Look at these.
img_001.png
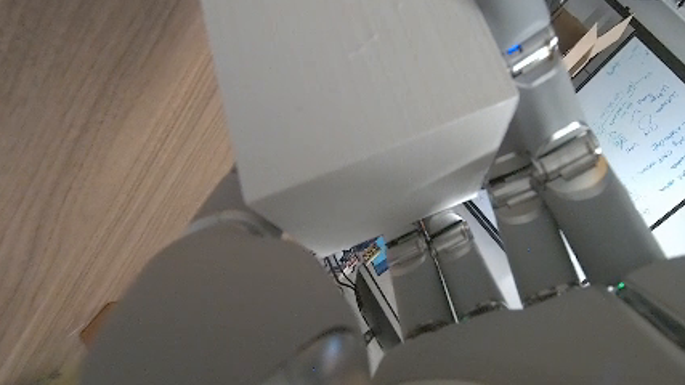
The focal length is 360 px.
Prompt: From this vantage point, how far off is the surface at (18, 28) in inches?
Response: 7.8

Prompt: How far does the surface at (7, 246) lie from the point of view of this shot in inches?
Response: 11.3

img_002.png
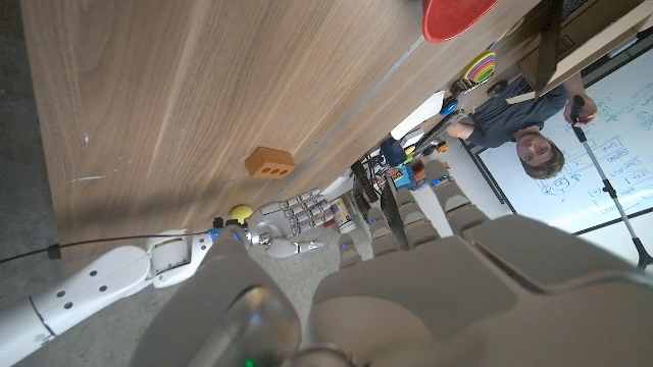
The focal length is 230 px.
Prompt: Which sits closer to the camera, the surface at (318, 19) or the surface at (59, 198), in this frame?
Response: surface at (318, 19)

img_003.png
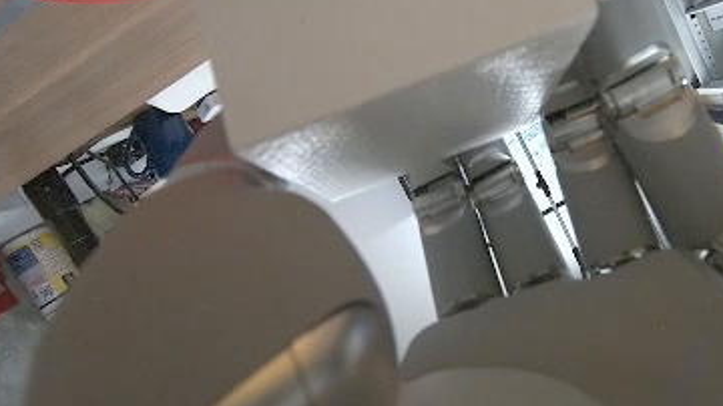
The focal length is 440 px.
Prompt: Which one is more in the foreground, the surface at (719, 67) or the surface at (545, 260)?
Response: surface at (545, 260)

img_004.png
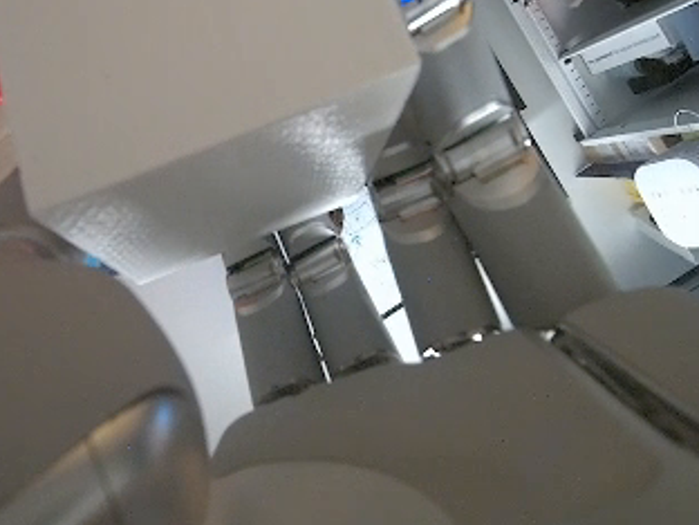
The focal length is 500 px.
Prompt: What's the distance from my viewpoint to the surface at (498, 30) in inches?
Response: 87.6

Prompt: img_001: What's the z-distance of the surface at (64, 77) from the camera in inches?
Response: 8.9

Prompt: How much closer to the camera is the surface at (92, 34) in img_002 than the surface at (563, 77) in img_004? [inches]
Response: 80.4

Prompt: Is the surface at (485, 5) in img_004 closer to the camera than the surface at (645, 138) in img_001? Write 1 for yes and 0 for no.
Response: 0

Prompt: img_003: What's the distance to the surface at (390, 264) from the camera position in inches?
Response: 95.1

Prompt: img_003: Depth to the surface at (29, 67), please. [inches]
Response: 15.2

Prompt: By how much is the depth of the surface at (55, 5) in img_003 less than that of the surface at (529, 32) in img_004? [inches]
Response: 73.7

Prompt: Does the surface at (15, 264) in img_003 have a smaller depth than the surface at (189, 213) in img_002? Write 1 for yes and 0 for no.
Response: 0

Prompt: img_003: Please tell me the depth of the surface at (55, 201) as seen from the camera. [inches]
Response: 27.8

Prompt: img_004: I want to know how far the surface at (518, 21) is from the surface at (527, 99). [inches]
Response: 12.0

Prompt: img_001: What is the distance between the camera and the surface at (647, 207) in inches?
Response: 66.4

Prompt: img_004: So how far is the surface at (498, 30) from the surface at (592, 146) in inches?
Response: 24.8

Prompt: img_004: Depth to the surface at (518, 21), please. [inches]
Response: 86.3

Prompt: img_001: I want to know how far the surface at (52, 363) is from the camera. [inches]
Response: 17.4

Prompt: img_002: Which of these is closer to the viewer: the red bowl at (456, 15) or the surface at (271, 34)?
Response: surface at (271, 34)

